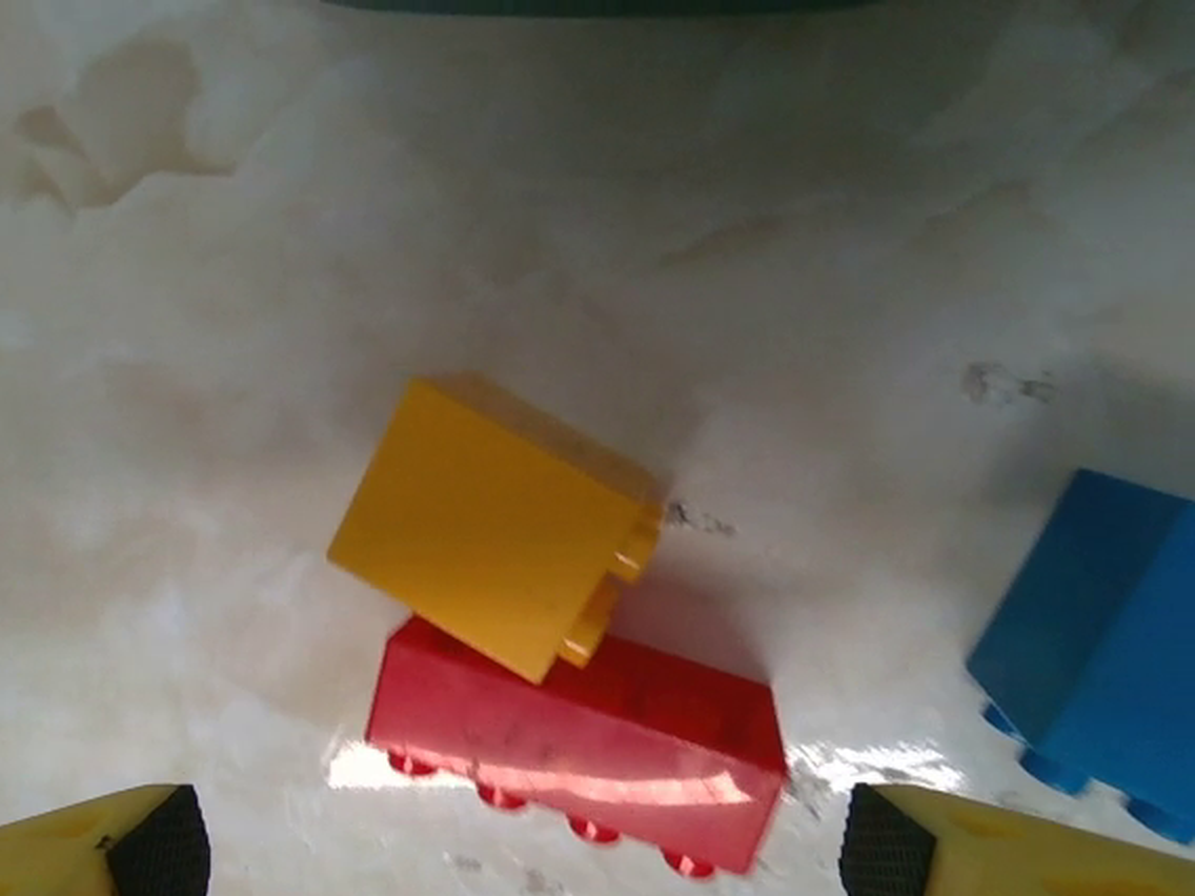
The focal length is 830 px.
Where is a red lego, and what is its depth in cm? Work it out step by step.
Position in the image: (651, 745)
Edge pixels: (382, 665), (777, 797)
Apparent size = √((777 − 382)² + (797 − 665)²) = 416 px
Real size ≈ 6.3 cm
Distance from the camera = focal length × real size ÷ apparent size = 830 × 6.3 ÷ 416 = 12.6 cm
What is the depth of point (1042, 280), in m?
0.128
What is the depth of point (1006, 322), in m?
0.130
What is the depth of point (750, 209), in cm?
13.5
